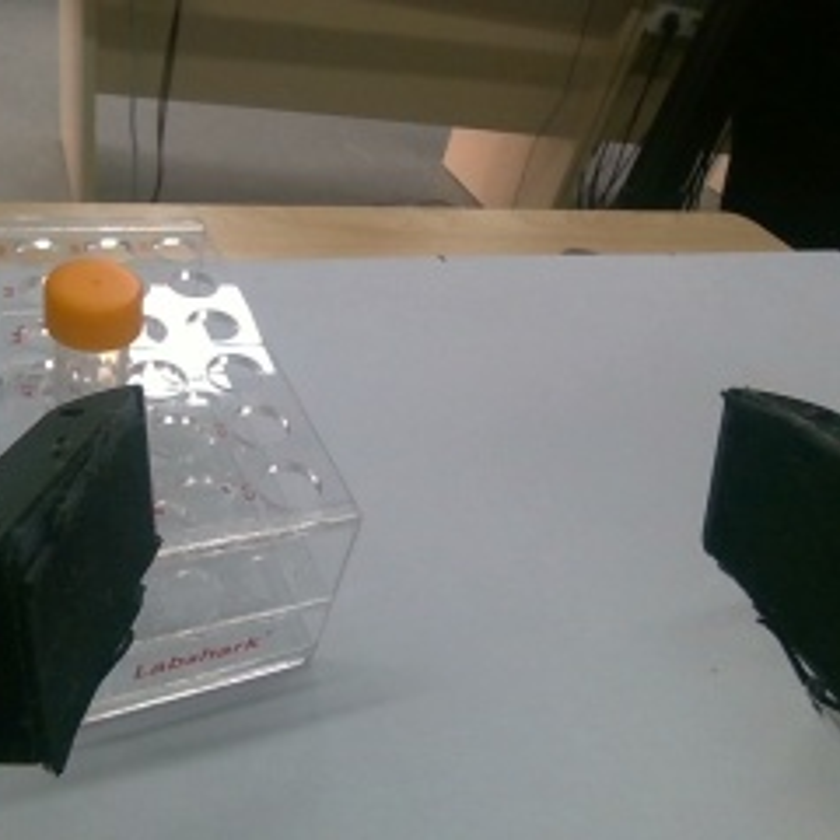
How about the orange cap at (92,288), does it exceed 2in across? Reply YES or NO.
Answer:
NO
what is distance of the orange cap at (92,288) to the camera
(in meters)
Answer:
0.162m
